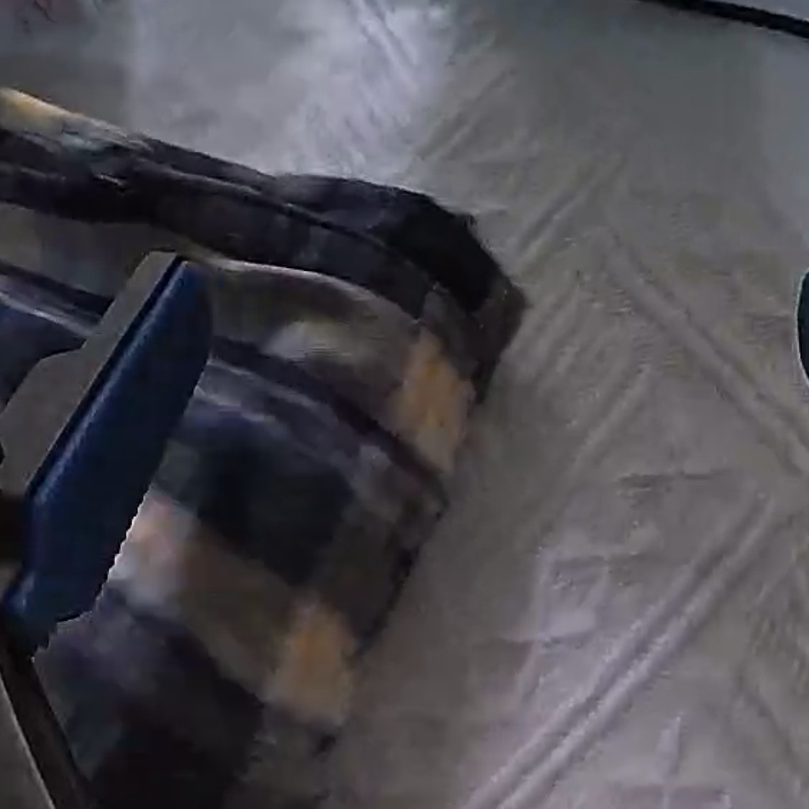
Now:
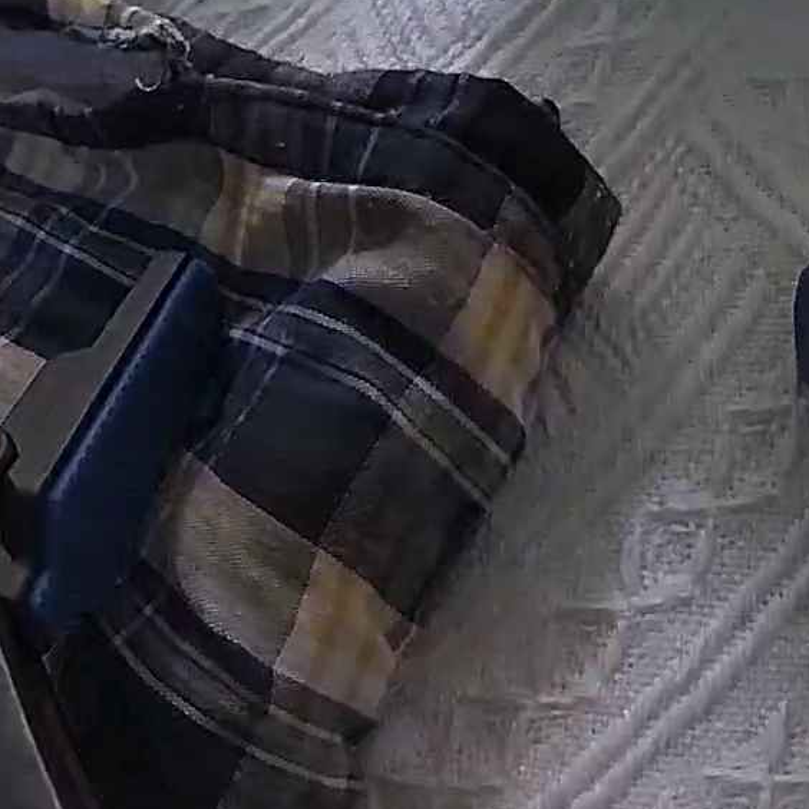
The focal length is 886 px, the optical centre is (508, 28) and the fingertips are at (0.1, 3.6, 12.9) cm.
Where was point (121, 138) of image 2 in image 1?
[83, 212]
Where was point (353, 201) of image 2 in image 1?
[300, 286]
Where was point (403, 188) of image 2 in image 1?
[344, 279]
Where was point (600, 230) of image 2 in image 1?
[509, 321]
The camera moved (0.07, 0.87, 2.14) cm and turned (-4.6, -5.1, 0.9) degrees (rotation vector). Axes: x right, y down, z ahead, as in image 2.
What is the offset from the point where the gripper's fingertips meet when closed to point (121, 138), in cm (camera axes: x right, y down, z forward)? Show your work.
Match in image 1: (83, 212)
Lens distortion: too large to triangulate
Depth by eye ≈ 14.1 cm
Right of the camera ≈ -6.7 cm
Down from the camera ≈ 1.9 cm
From the fingertips = (right, down, depth) − fingertips = (-6.7, 1.9, 14.1) − (0.1, 3.6, 12.9) = (-6.8, -1.7, 1.2) cm
If I closed now, would that point be between the fingertips? no
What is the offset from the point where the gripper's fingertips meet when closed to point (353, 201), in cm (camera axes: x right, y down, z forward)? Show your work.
Match in image 1: (300, 286)
Lens distortion: too large to triangulate
Depth by eye ≈ 11.4 cm
Right of the camera = (x − centre x) × depth ÷ focal length = (353 − 508) × 11.4 ÷ 886 = -2.0 cm
Down from the camera = (y − centre y) × depth ÷ focal length = (201 − 28) × 11.4 ÷ 886 = 2.2 cm
From the fingertips = (right, down, depth) − fingertips = (-2.0, 2.2, 11.4) − (0.1, 3.6, 12.9) = (-2.1, -1.4, -1.5) cm
If I closed now, would that point be between the fingertips? maybe
